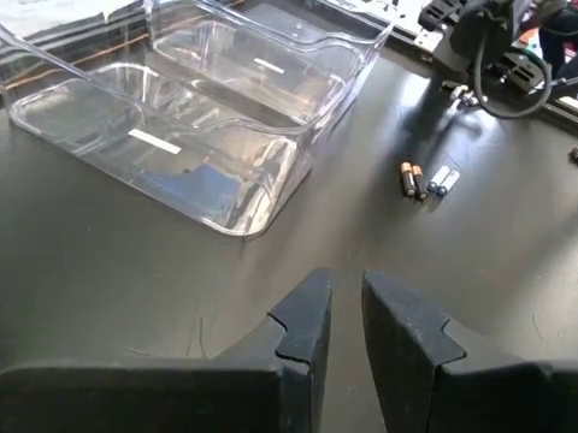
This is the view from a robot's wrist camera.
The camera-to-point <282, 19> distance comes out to sixty-four centimetres.
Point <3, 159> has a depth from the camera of thirty centimetres.
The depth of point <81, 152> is thirty-one centimetres.
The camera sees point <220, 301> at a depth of twenty-six centimetres.
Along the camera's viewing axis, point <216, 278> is twenty-seven centimetres out.
